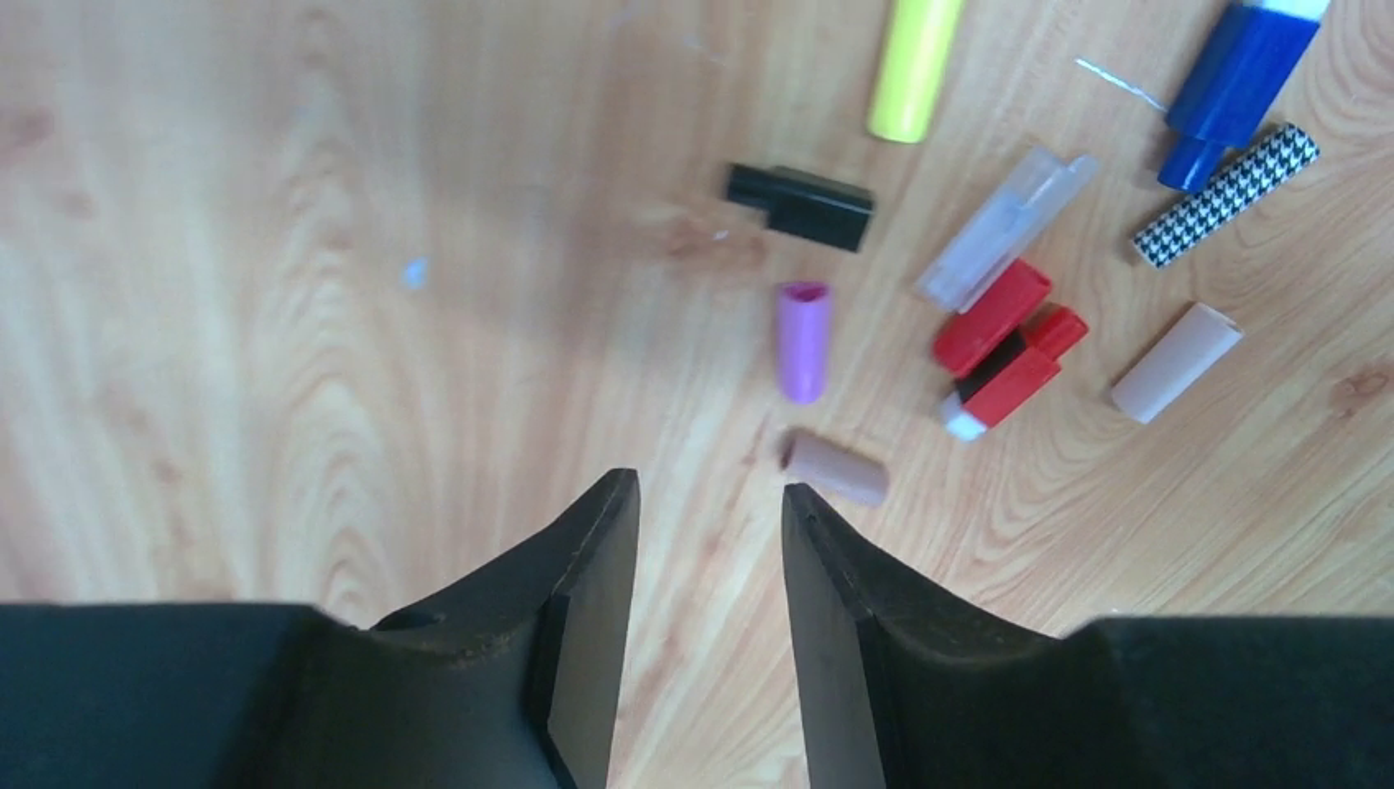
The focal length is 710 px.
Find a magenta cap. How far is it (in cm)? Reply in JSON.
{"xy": [806, 296], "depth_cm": 17.7}
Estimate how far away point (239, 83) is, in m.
0.169
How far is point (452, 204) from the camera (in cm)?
17.9
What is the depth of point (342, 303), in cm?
20.0
